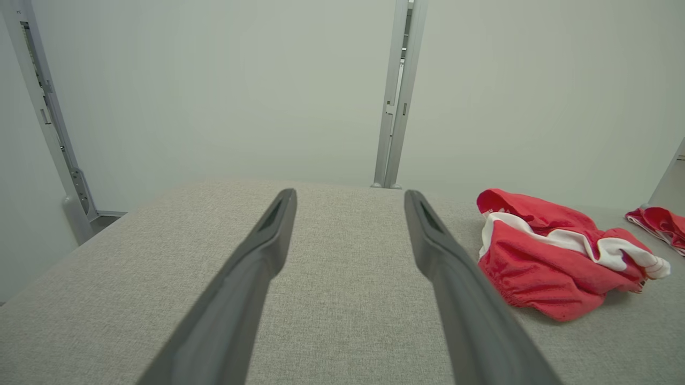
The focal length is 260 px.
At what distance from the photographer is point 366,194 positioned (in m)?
0.497

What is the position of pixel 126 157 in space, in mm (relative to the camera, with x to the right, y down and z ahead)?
(-709, -86, 838)

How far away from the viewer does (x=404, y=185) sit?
87.4 centimetres

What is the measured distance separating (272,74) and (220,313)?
776 mm

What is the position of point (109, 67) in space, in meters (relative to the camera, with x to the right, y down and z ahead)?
(-0.669, -0.336, 0.724)

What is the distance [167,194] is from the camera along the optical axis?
479 mm

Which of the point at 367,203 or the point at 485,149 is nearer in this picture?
the point at 367,203

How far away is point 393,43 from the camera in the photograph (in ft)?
2.304

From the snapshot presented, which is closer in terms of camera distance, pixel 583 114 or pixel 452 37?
pixel 452 37

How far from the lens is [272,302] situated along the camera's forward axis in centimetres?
26.5

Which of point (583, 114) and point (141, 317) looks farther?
point (583, 114)

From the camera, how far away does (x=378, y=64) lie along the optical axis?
72.5 cm

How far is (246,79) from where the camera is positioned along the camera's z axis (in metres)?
0.742

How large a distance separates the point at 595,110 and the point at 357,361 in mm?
1009

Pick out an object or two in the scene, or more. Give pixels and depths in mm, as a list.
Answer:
- garment (557, 257): 259 mm

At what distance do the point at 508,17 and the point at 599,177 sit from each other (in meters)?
0.633

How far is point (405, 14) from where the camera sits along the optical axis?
26.58 inches

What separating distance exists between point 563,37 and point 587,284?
0.753 m
